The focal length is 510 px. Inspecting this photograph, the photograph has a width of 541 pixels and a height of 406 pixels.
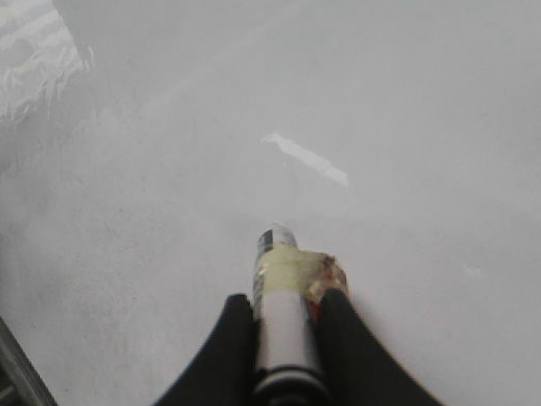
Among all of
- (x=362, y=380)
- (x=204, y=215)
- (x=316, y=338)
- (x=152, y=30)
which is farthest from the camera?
(x=152, y=30)

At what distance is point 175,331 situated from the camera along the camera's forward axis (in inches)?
10.62

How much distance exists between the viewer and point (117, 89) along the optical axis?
0.318 metres

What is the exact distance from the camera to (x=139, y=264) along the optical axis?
0.290 metres

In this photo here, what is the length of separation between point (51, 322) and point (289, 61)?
0.229m

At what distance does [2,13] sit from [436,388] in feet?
1.397

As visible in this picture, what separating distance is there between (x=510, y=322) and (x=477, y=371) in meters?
0.021

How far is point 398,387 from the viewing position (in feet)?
0.248

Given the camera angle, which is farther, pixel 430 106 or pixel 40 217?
pixel 40 217

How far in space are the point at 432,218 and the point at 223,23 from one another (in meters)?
0.150

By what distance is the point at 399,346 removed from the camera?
19.9 centimetres

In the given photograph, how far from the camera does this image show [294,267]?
13.7 centimetres

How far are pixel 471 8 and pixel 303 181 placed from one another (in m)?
0.096

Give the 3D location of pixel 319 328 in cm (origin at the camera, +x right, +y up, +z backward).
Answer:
(0.9, -2.4, -9.8)

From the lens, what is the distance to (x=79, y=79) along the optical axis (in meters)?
0.345

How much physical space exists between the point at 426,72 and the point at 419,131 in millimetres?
23

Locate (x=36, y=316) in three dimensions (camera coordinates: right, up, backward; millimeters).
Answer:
(-155, -75, -349)

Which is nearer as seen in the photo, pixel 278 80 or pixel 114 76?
pixel 278 80

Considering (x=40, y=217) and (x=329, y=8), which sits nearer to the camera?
(x=329, y=8)

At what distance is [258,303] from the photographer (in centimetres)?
11.6

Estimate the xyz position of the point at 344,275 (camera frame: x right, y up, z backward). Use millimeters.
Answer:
(29, -28, -199)

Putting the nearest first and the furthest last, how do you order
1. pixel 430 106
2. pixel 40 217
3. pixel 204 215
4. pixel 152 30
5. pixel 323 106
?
pixel 430 106
pixel 323 106
pixel 204 215
pixel 152 30
pixel 40 217

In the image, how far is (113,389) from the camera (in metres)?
0.295
